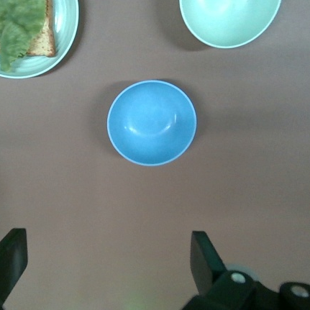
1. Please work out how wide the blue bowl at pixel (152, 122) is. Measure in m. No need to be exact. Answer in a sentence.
The breadth of the blue bowl at pixel (152, 122) is about 0.14 meters.
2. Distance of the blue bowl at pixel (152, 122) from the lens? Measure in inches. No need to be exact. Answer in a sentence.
Relative to the camera, the blue bowl at pixel (152, 122) sits at a depth of 19 inches.
